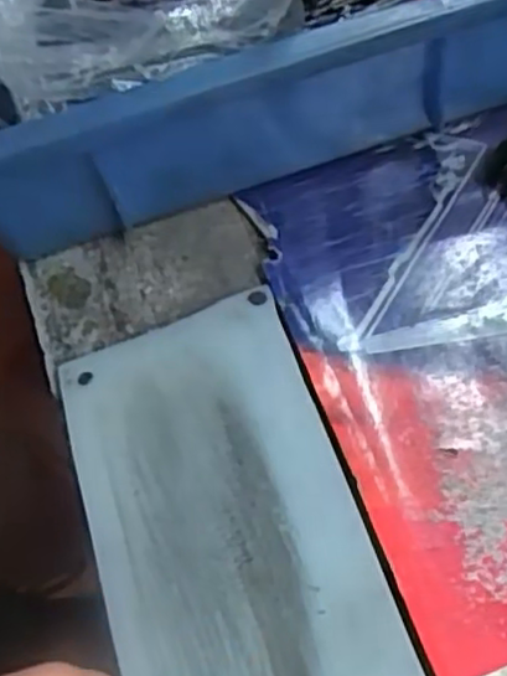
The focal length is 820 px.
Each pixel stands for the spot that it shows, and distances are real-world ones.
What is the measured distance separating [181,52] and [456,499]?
0.639 feet

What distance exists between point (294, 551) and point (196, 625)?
4.1cm

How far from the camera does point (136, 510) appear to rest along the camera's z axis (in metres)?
0.310

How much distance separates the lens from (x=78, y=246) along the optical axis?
39.0 cm

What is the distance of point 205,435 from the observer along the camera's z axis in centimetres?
32.1

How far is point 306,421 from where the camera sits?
31.4 cm

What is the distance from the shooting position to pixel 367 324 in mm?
340

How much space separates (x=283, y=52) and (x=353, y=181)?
0.271 feet

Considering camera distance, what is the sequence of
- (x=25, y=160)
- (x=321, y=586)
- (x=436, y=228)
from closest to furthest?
(x=321, y=586) < (x=25, y=160) < (x=436, y=228)

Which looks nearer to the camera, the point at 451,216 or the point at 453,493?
the point at 453,493

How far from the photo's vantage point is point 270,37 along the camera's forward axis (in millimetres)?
325

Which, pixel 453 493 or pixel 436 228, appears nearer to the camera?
pixel 453 493

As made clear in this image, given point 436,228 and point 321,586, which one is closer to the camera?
point 321,586

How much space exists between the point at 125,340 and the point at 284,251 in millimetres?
79

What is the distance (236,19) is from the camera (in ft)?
0.989

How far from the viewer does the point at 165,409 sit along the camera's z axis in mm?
331

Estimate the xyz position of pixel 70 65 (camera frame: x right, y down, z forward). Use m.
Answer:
(-0.067, -0.102, 0.322)

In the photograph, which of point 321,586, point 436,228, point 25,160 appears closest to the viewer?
point 321,586

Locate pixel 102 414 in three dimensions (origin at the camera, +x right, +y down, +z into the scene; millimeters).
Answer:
(-58, 31, 334)

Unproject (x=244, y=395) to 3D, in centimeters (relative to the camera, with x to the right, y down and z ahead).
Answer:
(-0.2, 2.3, 32.7)

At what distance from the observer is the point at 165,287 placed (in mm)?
373

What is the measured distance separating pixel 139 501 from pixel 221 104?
0.527 ft

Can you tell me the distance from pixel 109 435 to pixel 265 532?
75 mm
